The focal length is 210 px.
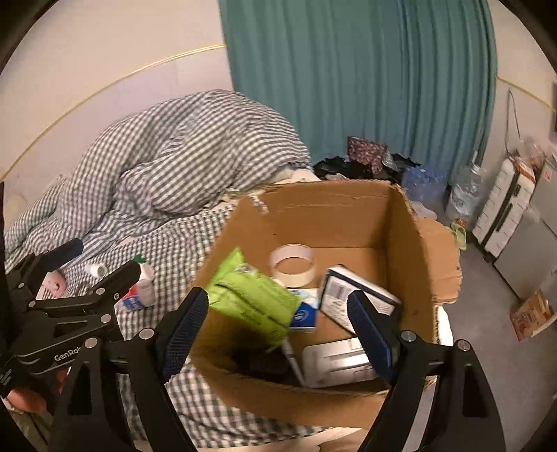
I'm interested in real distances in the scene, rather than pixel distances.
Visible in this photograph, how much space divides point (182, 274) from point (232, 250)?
0.676 ft

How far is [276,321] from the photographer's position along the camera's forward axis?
0.884 ft

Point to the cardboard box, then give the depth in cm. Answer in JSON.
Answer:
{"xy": [410, 223], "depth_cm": 23.7}

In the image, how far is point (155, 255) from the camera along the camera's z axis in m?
0.500

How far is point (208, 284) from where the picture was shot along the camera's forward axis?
10.23 inches

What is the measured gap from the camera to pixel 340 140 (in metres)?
1.760

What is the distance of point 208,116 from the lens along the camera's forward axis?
525mm

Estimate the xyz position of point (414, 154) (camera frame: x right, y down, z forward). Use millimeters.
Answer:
(1394, -807, 1784)

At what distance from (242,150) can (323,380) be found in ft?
1.813

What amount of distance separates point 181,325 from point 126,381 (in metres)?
0.384

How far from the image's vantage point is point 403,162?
1.858m

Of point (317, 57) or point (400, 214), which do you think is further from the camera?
point (317, 57)

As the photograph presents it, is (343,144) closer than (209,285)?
No

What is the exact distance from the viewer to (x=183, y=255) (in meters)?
0.481

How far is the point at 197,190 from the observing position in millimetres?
526

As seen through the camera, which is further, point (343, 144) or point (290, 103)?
point (343, 144)

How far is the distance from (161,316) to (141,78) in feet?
4.405

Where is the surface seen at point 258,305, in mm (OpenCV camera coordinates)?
(-26, 93, 265)
